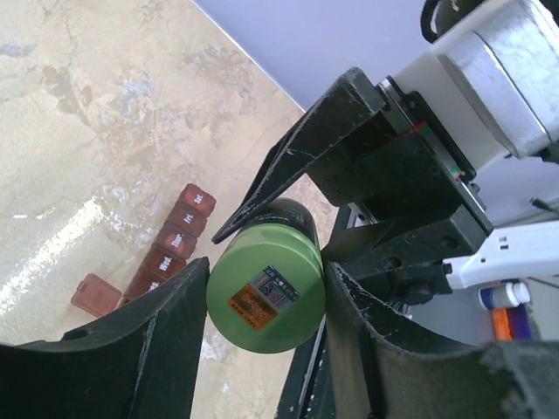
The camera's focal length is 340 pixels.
1. distance from the spot at (235, 191) to the spot at (147, 163) in cm? Round it. Digits only.
12
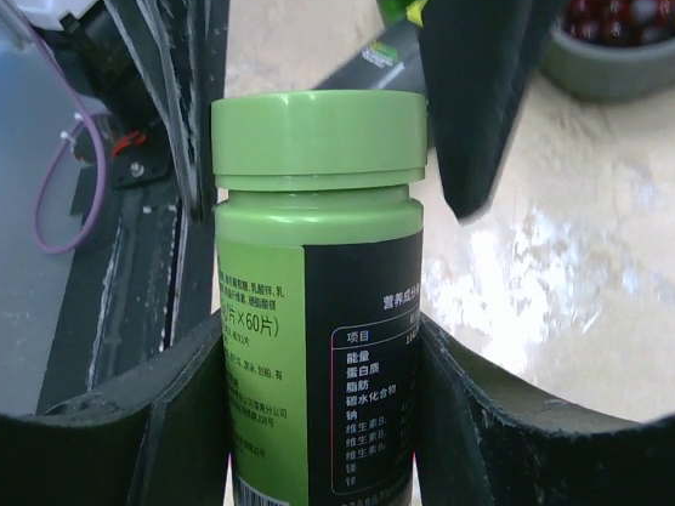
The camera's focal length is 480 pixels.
2. distance from the spot at (551, 307) to the spot at (597, 288) in cm? Round it. Digits only.
3
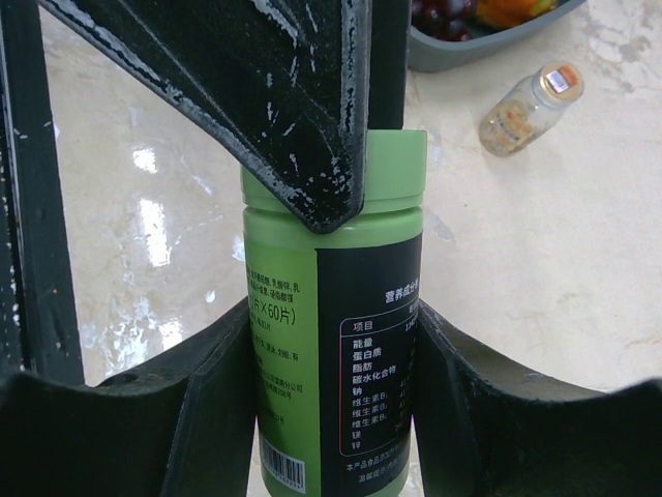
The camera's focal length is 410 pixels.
3. distance from the spot at (520, 149) to the spot at (94, 235) in cm? Round it. Digits only.
40
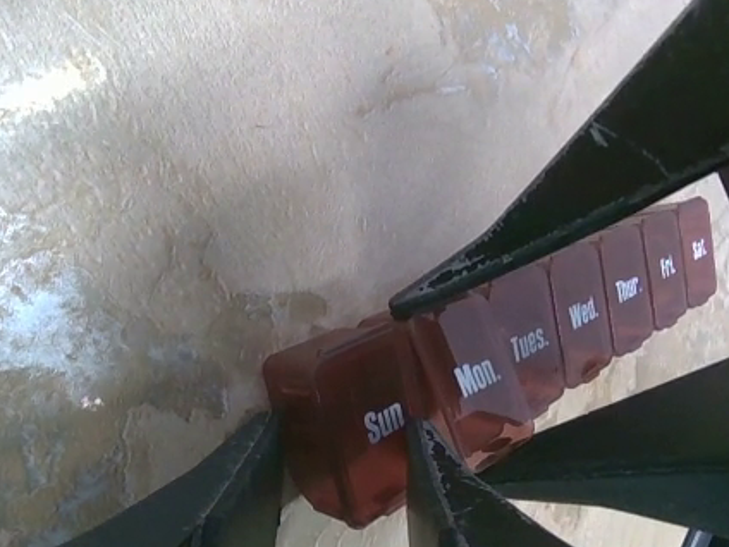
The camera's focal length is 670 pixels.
4. distance from the spot at (626, 90) to the spot at (470, 403) in cm? Round it. Digits only.
9
